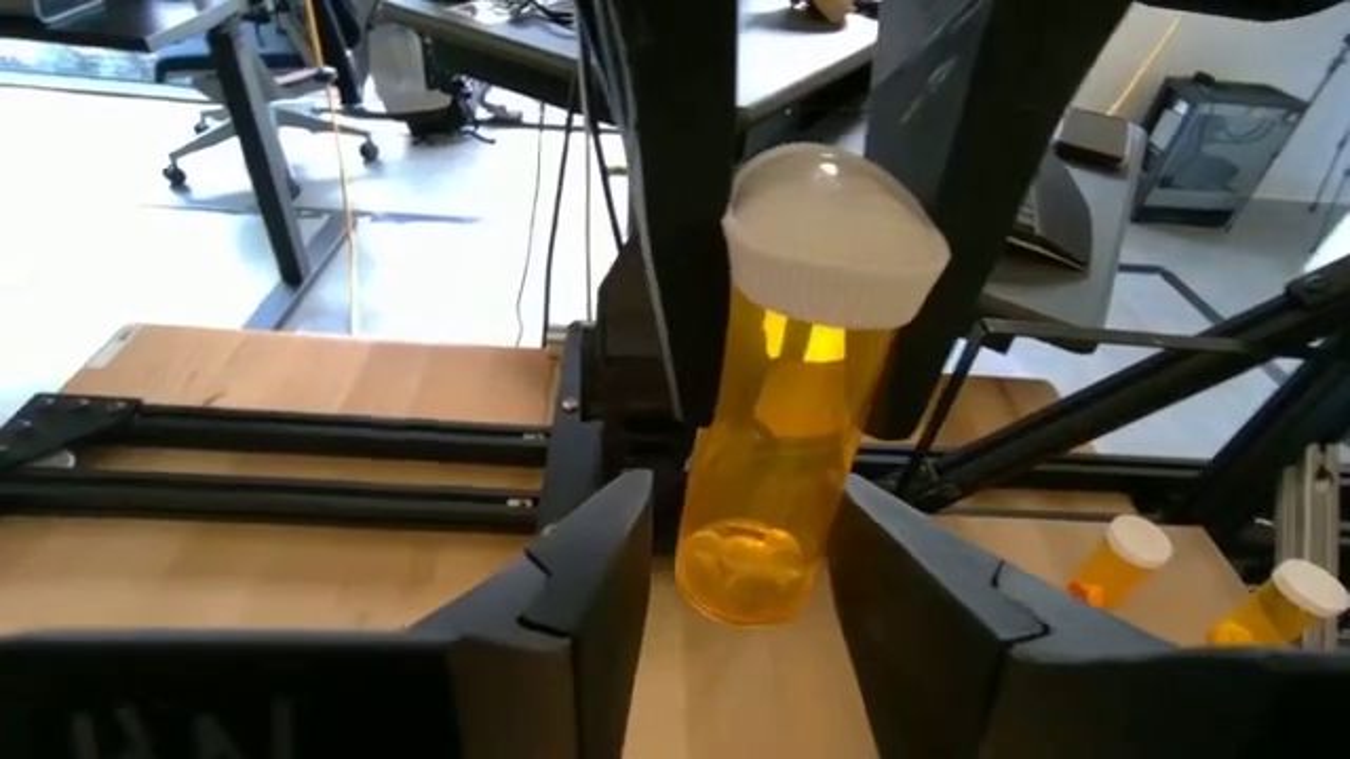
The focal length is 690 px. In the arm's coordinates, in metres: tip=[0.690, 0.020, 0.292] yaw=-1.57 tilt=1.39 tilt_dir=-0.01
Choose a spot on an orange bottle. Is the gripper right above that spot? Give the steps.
Orange bottle: pixel (792, 412)
Spot straight below the gripper: (743, 504)
Gap right in the image ≈ 0.004 m
Gap up in the image ≈ -0.005 m (measured in the arm's xy plane; from this camera angle, the point appears above the landing spot)
Image right, in the arm's axes = (cos(yaw), sin(yaw)) = (cos(-1.57), sin(-1.57)) = (0.001, -1.000)
Image up, in the arm's axes = (-sin(yaw), cos(yaw)) = (1.000, 0.001)
Move = gap right × image right + gap up × image up = 0.004 × (0.001, -1.000) + (-0.005) × (1.000, 0.001) = (-0.005, -0.004) m
New position = tip + move = (0.690, 0.020) + (-0.005, -0.004) = (0.685, 0.016) m
Distance to move = √((-0.005)² + (-0.004)²) = 0.006 m
Lined up (within 0.02 m)? 0.006 < 0.02, so yes
